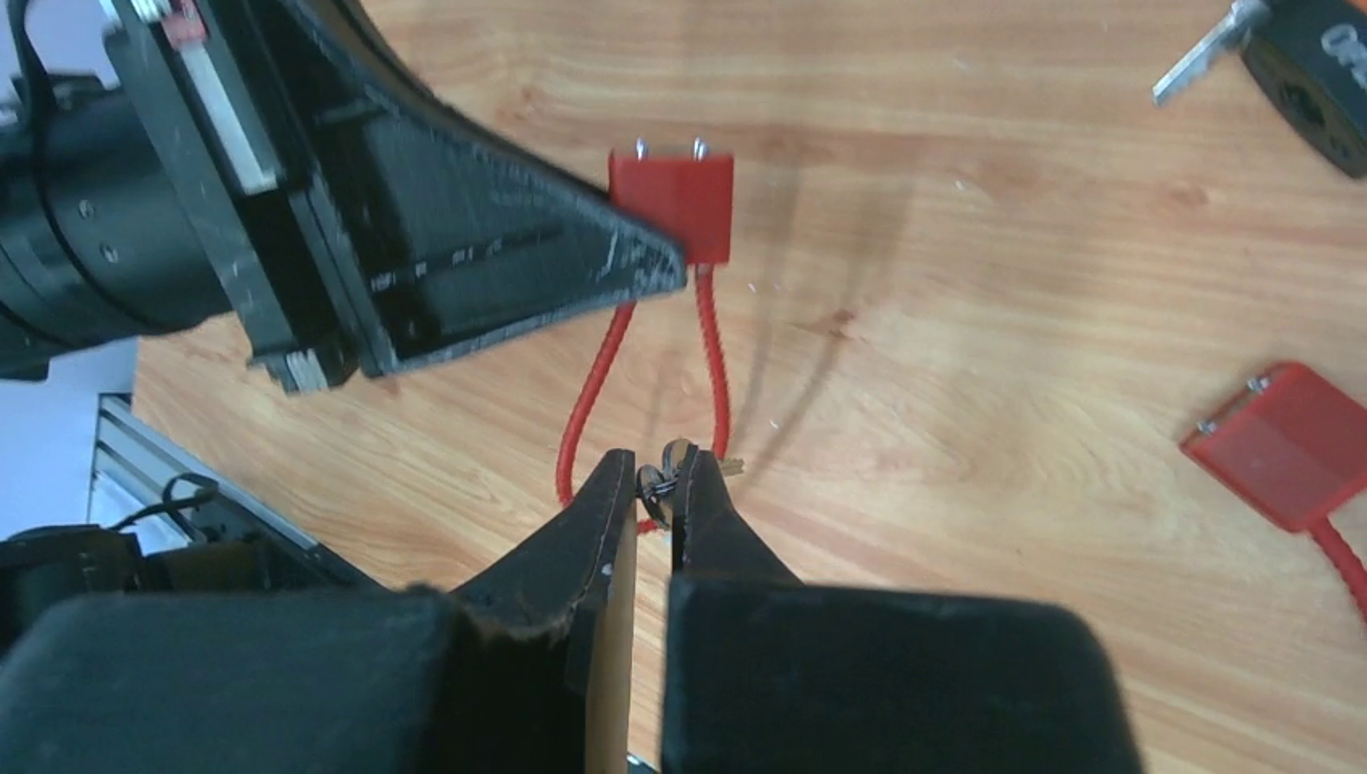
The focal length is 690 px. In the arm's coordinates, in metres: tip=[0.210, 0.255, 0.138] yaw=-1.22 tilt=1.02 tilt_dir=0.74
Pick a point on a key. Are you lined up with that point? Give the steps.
Key: pixel (1203, 55)
Spot straight below the gripper: (845, 440)
Error right in the image ≈ 0.108 m
Error up in the image ≈ 0.111 m
Image right, in the arm's axes = (cos(yaw), sin(yaw)) = (cos(-1.22), sin(-1.22)) = (0.344, -0.939)
Image up, in the arm's axes = (-sin(yaw), cos(yaw)) = (0.939, 0.344)
Move = error right * image right + error up * image up = 0.108 * (0.344, -0.939) + 0.111 * (0.939, 0.344) = (0.141, -0.063) m
Target = tip + move = (0.210, 0.255) + (0.141, -0.063) = (0.351, 0.192) m
Length of the move = sqrt(0.141^2 + (-0.063)^2) = 0.154 m
Lined up (within 0.02 m)? 0.154 >= 0.02, so no
